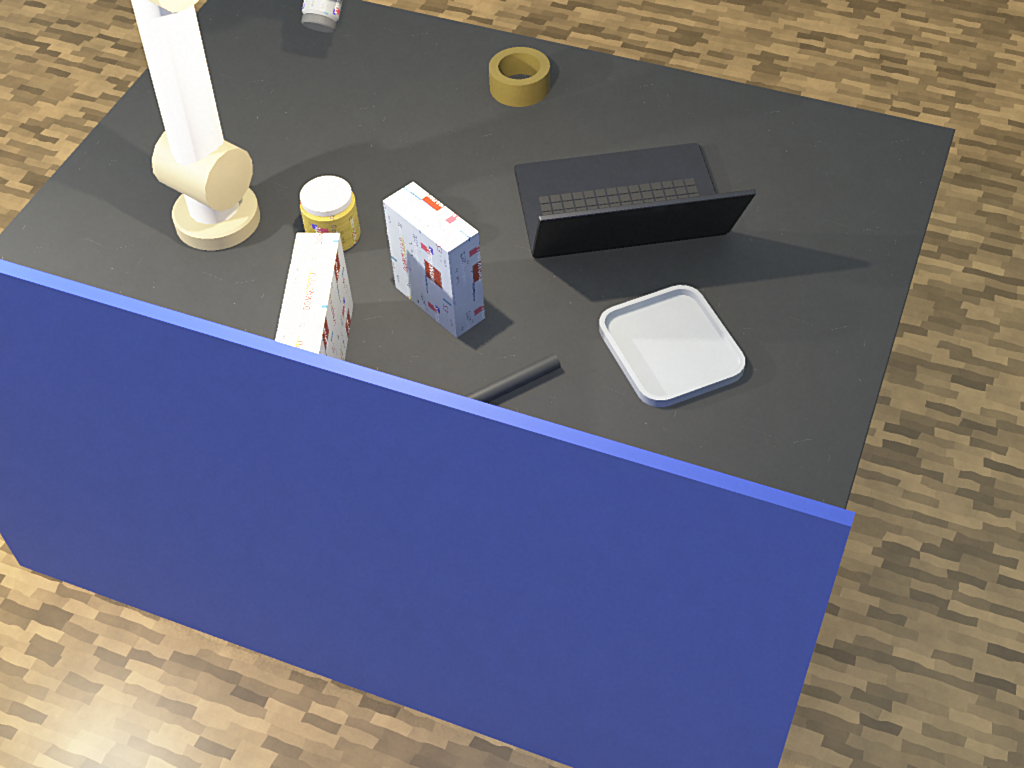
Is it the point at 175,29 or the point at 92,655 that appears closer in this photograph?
the point at 175,29

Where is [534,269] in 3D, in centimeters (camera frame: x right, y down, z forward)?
(3.6, -18.4, 213.2)

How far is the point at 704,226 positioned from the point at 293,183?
0.71 metres

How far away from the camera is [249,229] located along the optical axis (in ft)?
7.18

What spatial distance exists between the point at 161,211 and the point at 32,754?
38.32 inches

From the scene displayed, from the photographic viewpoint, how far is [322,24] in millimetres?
2167

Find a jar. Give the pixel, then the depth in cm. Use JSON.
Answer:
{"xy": [321, 14], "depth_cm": 216.6}

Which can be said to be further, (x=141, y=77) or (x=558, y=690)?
(x=141, y=77)

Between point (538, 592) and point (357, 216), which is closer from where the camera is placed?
point (538, 592)

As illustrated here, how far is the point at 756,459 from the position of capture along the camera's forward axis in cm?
188.5

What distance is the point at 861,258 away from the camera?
83.57 inches

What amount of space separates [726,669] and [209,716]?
101.2cm

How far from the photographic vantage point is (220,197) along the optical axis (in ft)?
6.92

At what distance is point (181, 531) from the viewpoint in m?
2.15

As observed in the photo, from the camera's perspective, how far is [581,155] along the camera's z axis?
2.30 metres

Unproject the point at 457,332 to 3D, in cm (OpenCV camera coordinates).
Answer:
(-8.4, -7.9, 203.9)

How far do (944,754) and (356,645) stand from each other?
3.339 ft

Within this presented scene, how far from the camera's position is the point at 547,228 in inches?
78.27
